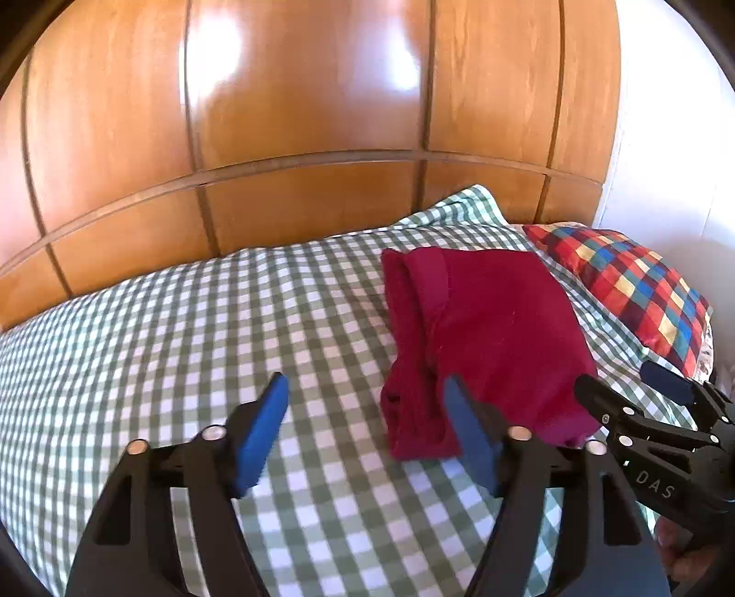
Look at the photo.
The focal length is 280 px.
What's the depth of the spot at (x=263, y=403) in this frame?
about 9.2 centimetres
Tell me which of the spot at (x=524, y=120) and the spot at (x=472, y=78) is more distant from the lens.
the spot at (x=524, y=120)
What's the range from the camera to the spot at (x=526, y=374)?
about 18.8 centimetres
